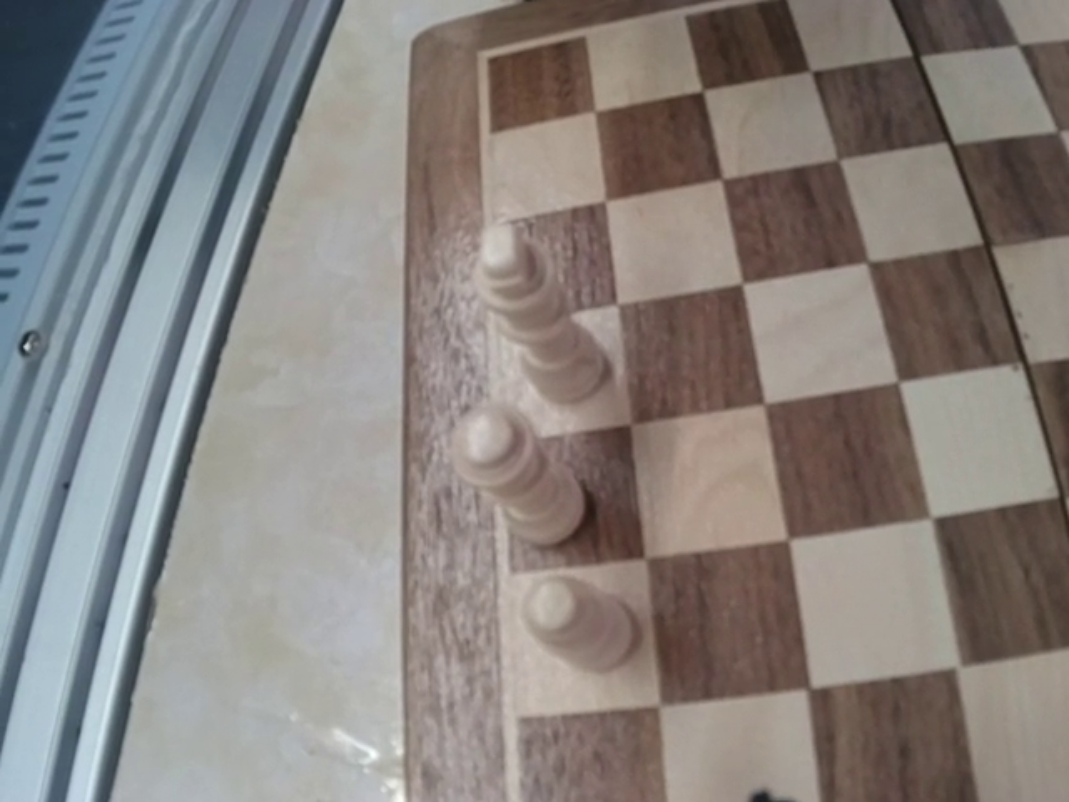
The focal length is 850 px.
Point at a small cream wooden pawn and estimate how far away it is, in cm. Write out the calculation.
Pixel: (498, 455)
Endpoints: (492, 498), (543, 452)
Span in pixels = √((543 − 492)² + (498 − 452)²) = 69 px
True span ≈ 1.2 cm
Depth = focal length × true span ÷ span in pixels = 850 × 1.2 ÷ 69 = 14.8 cm
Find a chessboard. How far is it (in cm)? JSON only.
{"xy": [795, 204], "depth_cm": 19.9}
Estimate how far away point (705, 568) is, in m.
0.173
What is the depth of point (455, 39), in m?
0.252
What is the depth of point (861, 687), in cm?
15.6
